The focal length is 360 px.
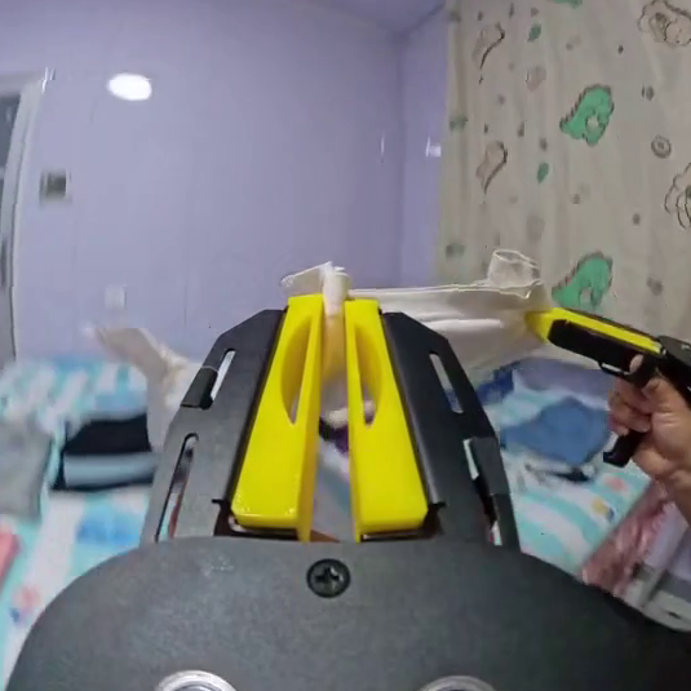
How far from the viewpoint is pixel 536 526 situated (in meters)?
0.707

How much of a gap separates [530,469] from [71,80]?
2.480m

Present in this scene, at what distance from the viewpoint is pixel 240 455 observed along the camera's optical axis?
0.075 metres

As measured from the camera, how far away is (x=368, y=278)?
2166 mm

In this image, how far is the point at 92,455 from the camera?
751mm

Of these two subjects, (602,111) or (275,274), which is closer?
(602,111)

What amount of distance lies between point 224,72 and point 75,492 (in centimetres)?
194.2

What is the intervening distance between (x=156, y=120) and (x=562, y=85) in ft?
6.014

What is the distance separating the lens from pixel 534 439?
998mm

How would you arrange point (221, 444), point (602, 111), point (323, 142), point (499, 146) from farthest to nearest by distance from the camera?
1. point (323, 142)
2. point (499, 146)
3. point (602, 111)
4. point (221, 444)

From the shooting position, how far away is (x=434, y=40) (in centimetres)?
163.5

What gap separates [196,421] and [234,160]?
1.901 m

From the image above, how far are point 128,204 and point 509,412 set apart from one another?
1.916m

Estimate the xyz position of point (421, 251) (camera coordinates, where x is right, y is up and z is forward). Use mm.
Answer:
(438, 529, 1994)

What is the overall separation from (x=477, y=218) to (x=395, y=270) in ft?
2.409

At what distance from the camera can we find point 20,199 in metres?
1.193

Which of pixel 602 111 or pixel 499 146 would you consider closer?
pixel 602 111

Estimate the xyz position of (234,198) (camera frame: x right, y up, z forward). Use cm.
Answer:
(-56.6, 73.6, 168.8)

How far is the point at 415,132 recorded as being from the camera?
1.925 m

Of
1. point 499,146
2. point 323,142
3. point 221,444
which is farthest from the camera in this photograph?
point 323,142

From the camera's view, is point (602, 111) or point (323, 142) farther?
point (323, 142)

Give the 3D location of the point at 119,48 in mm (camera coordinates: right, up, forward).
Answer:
(-1144, 1442, 1195)

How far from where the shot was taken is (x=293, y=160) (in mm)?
1783
